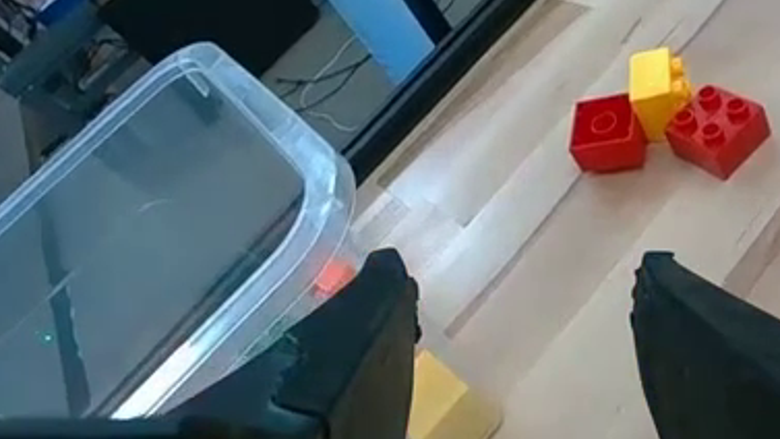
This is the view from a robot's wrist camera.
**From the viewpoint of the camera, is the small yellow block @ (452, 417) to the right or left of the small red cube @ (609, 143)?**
left

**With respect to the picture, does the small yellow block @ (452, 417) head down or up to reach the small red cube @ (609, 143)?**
up

